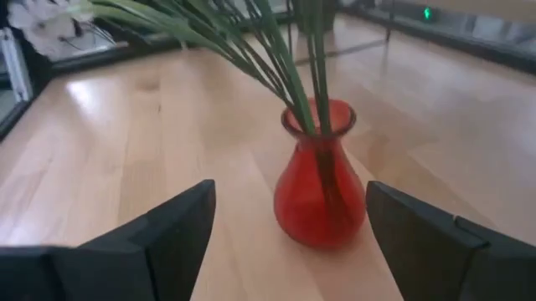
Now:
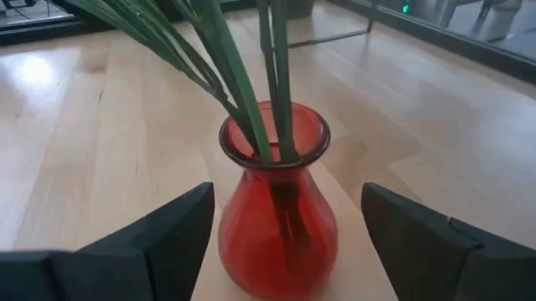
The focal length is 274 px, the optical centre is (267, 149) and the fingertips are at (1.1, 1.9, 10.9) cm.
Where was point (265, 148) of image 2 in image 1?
[311, 126]
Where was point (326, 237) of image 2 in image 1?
[356, 201]
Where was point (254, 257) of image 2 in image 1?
[302, 213]
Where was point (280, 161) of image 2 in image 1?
[321, 135]
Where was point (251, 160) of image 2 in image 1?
[302, 133]
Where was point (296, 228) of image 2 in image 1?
[336, 188]
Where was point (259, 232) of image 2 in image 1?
[307, 192]
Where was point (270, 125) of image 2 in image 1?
[314, 113]
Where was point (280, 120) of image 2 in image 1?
[321, 107]
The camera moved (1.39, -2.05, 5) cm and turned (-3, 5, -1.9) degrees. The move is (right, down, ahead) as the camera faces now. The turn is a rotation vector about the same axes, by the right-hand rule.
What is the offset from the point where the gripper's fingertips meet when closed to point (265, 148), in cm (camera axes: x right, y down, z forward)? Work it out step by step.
In image 1: (311, 126)
Lens distortion: small
Without the rotation = (311, 126) rotated by (3, -5, 1.9) degrees = (288, 113)
Shift in y = 113 - 148 = -35 px
Pixels from centre = 113 - 149 = -36 px
Depth = (focal length * move down - pixels from centre * move ahead) / shift = (274 * (-2.05) - (-36) * 5) / (-35) = (-561.7 - (-180)) / (-35) = -381.7 / (-35) = 10.9 cm
Right of the camera = (x - centre x) * depth / focal length = (265 - 267) * 10.9 / 274 = -0.1 cm
Down from the camera = (y - centre y) * depth / focal length = (148 - 149) * 10.9 / 274 = 0.0 cm
Offset = (right, down, depth) - fingertips = (-0.1, 0.0, 10.9) - (1.1, 1.9, 10.9) = (-1.2, -1.9, 0.0) cm
Would the fingertips close on that exact spot? maybe
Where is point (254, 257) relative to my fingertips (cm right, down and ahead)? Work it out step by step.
In image 1: (302, 213)
Lens distortion: small
Without the rotation = (302, 213) rotated by (3, -5, 1.9) degrees = (276, 198)
Shift in y = 198 - 257 = -59 px
Pixels from centre = 198 - 149 = 49 px
Depth = (focal length * move down - pixels from centre * move ahead) / shift = (274 * (-2.05) - 49 * 5) / (-59) = (-561.7 - 245) / (-59) = -806.7 / (-59) = 13.7 cm
Right of the camera = (x - centre x) * depth / focal length = (254 - 267) * 13.7 / 274 = -0.7 cm
Down from the camera = (y - centre y) * depth / focal length = (257 - 149) * 13.7 / 274 = 5.4 cm
Offset = (right, down, depth) - fingertips = (-0.7, 5.4, 13.7) - (1.1, 1.9, 10.9) = (-1.8, 3.5, 2.8) cm
Would the fingertips close on that exact spot? no
